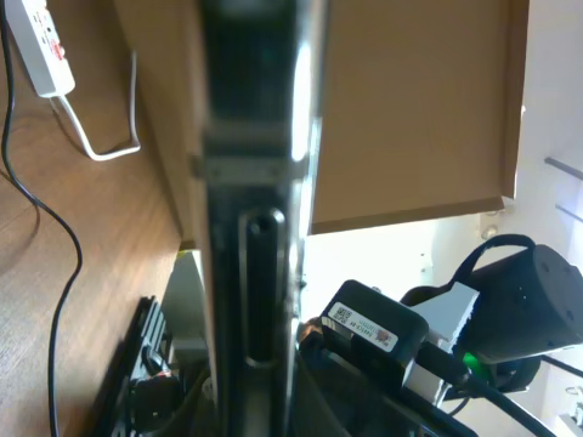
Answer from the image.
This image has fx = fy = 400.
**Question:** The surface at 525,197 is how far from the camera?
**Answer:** 2816 millimeters

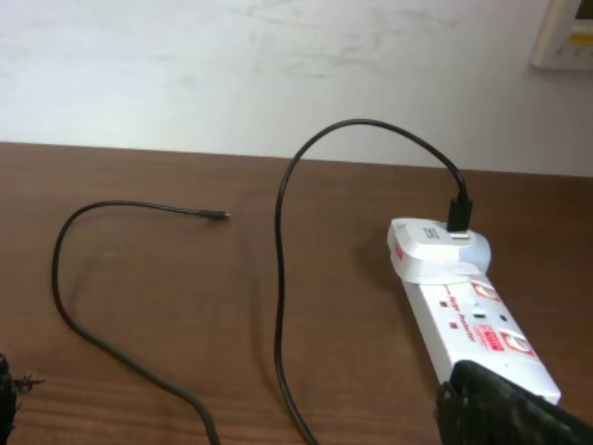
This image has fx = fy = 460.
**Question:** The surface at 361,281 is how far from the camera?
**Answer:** 412 millimeters

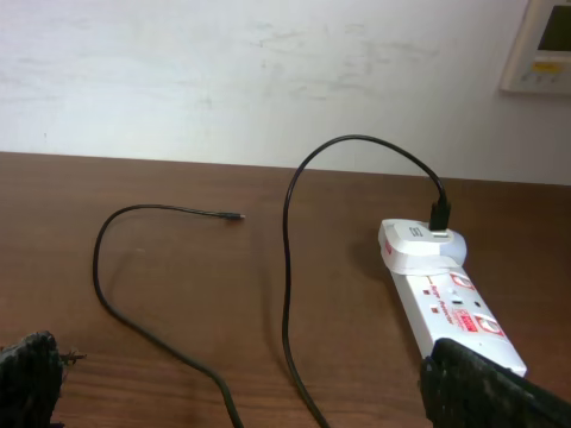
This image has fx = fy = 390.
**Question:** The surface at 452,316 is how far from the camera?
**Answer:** 327 millimeters

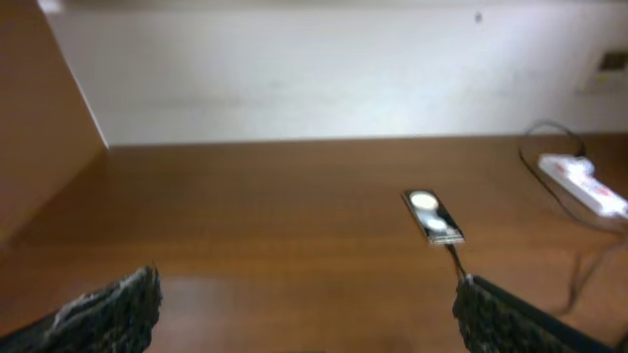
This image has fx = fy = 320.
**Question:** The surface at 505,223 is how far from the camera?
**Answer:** 639 millimeters

